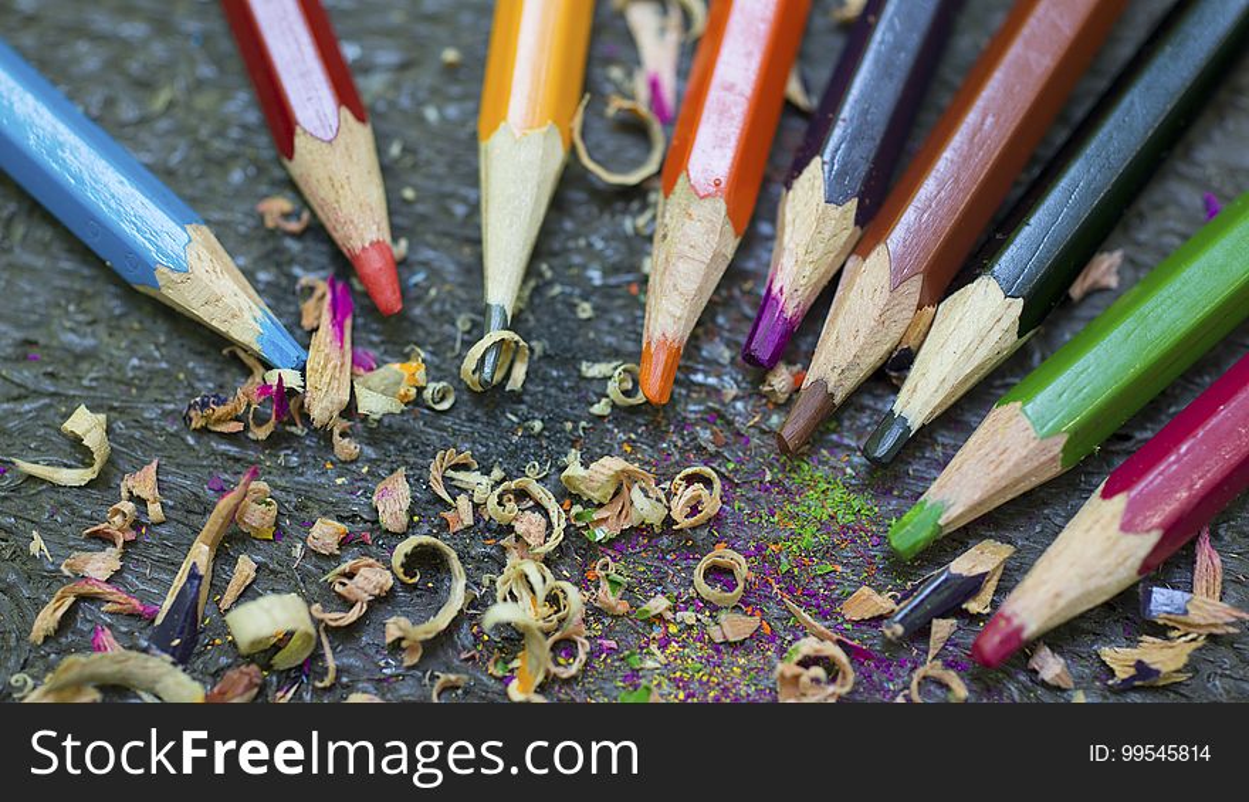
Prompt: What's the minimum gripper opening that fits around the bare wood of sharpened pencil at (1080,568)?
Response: 0.6 cm

